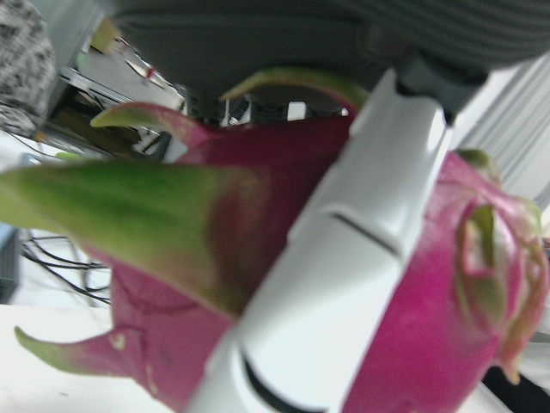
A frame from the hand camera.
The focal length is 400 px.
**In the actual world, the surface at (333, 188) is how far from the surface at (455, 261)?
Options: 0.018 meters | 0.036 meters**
0.036 meters

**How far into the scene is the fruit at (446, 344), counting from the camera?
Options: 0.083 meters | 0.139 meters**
0.083 meters

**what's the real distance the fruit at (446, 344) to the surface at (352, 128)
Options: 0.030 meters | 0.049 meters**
0.049 meters

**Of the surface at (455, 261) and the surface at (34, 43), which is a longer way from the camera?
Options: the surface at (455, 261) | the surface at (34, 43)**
the surface at (34, 43)

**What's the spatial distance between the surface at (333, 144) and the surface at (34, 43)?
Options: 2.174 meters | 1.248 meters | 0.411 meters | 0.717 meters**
1.248 meters

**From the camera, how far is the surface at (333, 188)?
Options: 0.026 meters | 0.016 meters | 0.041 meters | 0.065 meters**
0.065 meters

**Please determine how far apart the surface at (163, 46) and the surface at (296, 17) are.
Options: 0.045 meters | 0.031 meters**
0.031 meters

